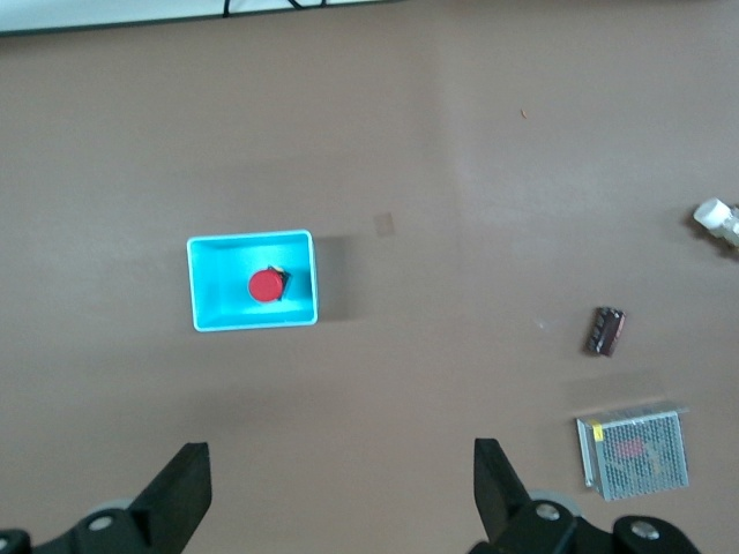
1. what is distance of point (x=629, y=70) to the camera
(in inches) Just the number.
22.6
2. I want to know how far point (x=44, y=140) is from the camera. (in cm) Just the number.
57.5
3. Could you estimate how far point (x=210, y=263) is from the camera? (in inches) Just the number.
22.1
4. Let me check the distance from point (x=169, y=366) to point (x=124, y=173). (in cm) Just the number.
25.8
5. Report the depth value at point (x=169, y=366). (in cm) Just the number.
58.9
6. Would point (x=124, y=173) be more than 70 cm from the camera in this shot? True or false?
false
